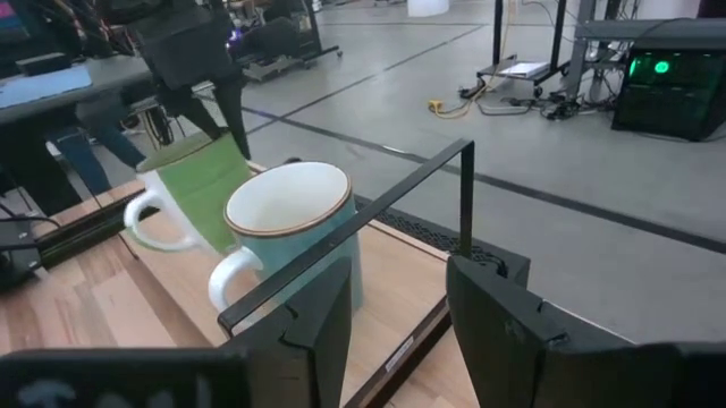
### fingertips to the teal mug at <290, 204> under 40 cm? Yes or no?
Yes.

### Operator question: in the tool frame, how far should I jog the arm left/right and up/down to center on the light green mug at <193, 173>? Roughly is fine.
The sideways and vertical offset from the gripper's axis to the light green mug at <193, 173> is 16 cm left and 3 cm down.

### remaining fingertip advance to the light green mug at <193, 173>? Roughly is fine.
The forward distance from the fingertips along the gripper's pointing direction to the light green mug at <193, 173> is 20 cm.

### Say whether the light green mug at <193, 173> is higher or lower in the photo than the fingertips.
In the photo, the light green mug at <193, 173> appears higher than the fingertips.

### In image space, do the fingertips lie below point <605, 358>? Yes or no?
No.

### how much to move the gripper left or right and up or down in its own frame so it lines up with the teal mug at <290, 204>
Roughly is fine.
To line the gripper up with the teal mug at <290, 204> in its own frame, it should move 7 cm left and 4 cm down.

